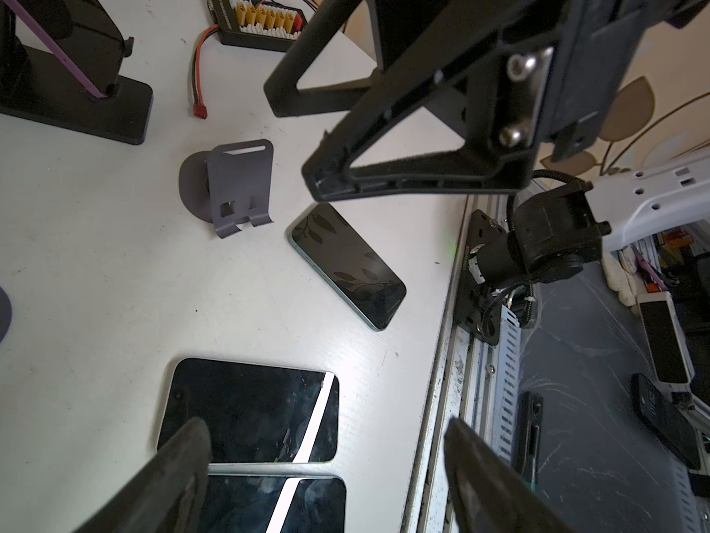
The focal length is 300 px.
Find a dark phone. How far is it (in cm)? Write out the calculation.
Pixel: (268, 409)
Endpoints: (166, 406), (337, 424)
Span in the image = sqrt((337 - 166)^2 + (424 - 406)^2) = 172 px
Physical span ≈ 14.3 cm
Depth = focal length * physical span / span in the image = 300 * 14.3 / 172 = 24.9 cm
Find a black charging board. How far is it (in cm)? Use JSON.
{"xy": [233, 37], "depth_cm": 38.1}
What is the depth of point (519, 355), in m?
0.409
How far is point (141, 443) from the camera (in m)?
0.216
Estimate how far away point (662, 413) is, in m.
0.488
